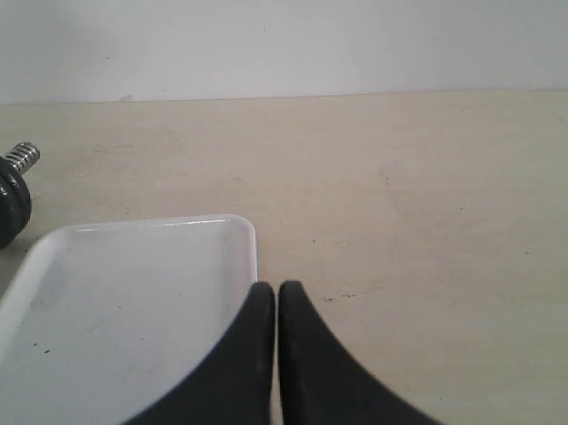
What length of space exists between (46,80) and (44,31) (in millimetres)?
76

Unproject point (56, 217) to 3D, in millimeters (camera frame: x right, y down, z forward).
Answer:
(-230, 4, 457)

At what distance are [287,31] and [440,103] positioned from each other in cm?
24.7

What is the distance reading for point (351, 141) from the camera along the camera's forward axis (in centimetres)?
57.3

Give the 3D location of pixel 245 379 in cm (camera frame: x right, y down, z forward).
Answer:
(-0.6, 2.7, 7.3)

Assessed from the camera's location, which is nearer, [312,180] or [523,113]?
[312,180]

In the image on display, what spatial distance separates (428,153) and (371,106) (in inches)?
5.91

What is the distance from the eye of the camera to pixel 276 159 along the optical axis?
539 millimetres

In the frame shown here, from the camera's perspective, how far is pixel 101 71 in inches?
25.81

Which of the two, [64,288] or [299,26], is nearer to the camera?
[64,288]

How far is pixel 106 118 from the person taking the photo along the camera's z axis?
2.119 ft

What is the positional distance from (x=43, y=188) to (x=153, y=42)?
263 mm

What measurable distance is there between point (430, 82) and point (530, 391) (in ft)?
1.65

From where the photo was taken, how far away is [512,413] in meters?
0.28

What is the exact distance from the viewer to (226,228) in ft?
1.40

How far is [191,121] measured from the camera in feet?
2.08

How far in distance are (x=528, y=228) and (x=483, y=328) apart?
0.14m

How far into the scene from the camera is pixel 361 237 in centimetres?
41.9

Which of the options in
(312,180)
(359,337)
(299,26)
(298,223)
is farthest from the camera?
(299,26)

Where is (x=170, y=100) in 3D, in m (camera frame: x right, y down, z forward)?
(-0.175, -0.174, 0.691)

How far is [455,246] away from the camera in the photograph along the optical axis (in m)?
0.41

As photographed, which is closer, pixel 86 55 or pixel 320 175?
pixel 320 175

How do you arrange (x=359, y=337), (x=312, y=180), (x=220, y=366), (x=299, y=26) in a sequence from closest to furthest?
1. (x=220, y=366)
2. (x=359, y=337)
3. (x=312, y=180)
4. (x=299, y=26)
